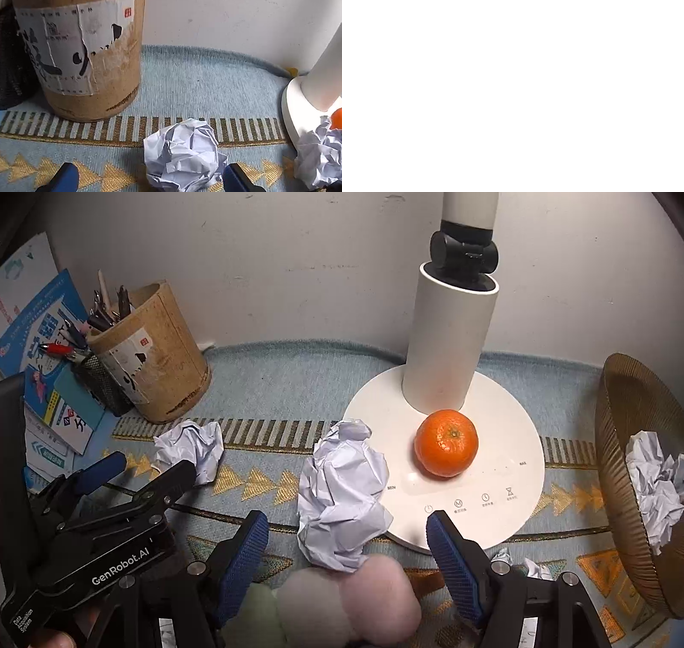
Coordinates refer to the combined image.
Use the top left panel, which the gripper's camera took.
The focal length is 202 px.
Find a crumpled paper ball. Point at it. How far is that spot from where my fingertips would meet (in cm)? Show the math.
Where the fingertips would meet: pixel (148, 162), depth: about 13.1 cm
Crumpled paper ball: pixel (184, 158), depth: about 10.8 cm
Forward = object depth - fingertip depth = 10.8 - 13.1 = -2.3 cm
Right of the fingertips: about 2.0 cm
Down from the fingertips: about -0.8 cm
Distance = sqrt(forward^2 + right^2 + down^2) = sqrt((-2.3)^2 + 2.0^2 + (-0.8)^2) = 3.2 cm
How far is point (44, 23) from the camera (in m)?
0.096
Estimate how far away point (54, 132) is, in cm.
16.1
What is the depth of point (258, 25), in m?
0.190
